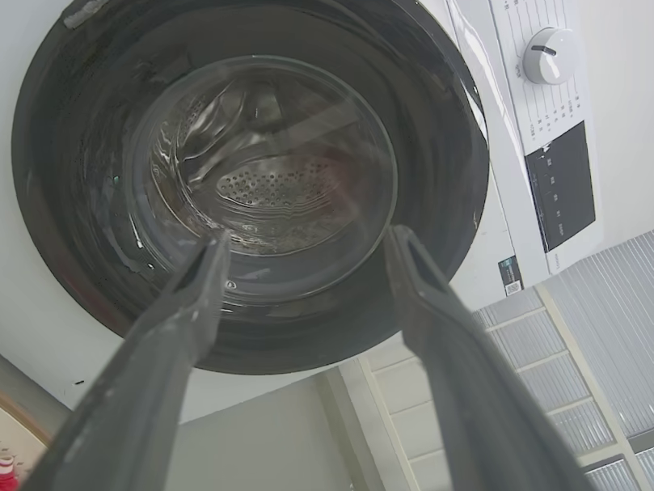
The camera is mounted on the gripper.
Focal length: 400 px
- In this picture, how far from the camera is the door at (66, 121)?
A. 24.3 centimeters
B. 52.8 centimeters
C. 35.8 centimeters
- C
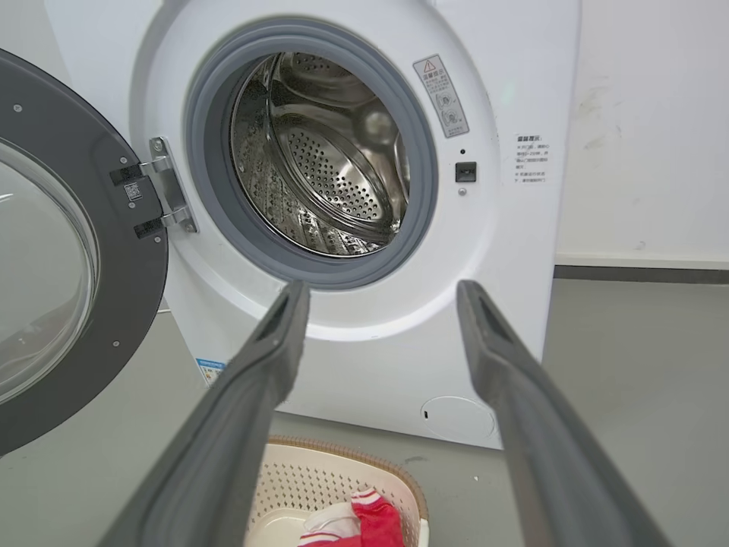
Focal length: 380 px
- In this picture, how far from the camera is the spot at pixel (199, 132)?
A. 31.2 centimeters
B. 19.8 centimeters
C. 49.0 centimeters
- C
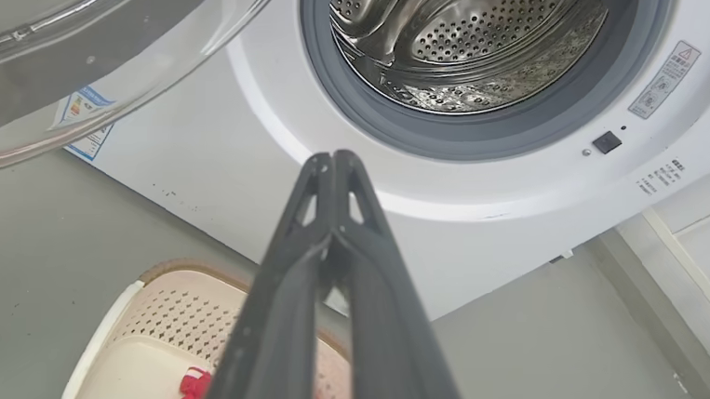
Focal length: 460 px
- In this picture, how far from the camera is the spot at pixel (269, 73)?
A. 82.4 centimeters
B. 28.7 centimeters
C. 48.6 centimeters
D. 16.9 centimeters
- C
